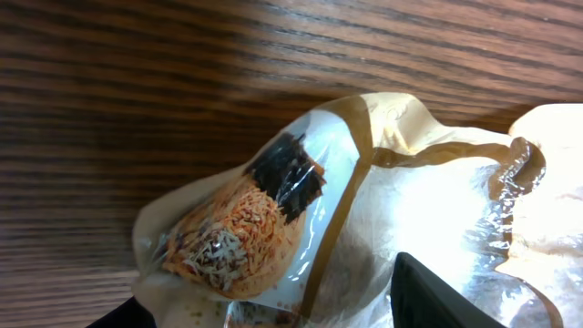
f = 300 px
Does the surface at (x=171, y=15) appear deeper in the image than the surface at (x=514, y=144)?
nope
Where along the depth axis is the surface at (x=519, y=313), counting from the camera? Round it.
13 cm.
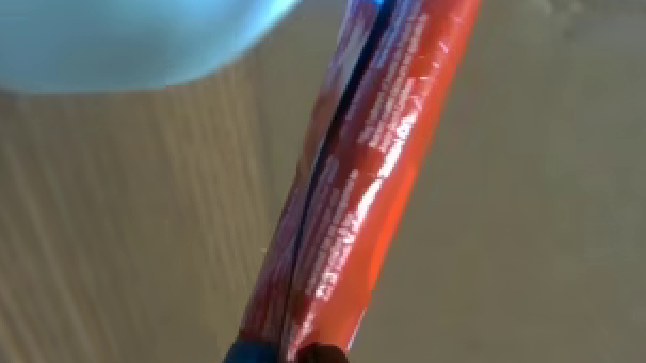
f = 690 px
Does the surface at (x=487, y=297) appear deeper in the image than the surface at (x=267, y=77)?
yep
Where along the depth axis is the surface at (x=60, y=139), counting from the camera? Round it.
16 cm.
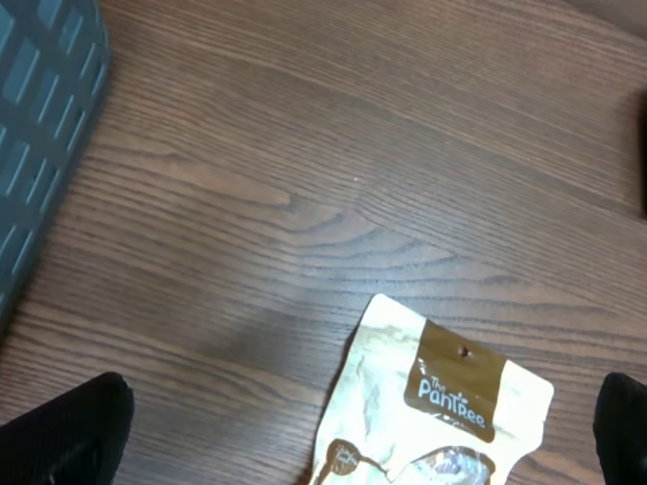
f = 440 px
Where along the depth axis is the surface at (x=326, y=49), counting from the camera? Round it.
34 cm.
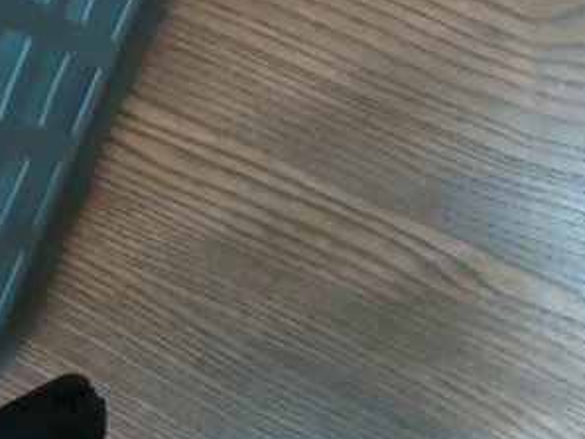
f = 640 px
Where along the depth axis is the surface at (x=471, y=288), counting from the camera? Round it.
26 cm.
